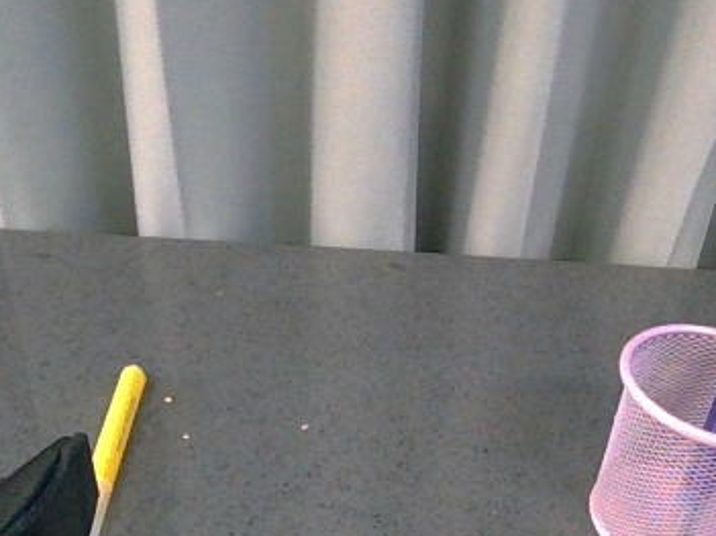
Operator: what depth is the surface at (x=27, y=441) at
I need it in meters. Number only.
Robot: 0.455
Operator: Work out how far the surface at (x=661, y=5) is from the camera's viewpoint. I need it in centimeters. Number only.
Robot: 59.0
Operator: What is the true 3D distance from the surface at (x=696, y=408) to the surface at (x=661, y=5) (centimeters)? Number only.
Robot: 31.0
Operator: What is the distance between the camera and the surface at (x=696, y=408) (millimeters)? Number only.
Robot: 428
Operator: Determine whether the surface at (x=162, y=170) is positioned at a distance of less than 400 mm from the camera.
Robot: no
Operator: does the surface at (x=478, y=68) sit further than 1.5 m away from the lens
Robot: no
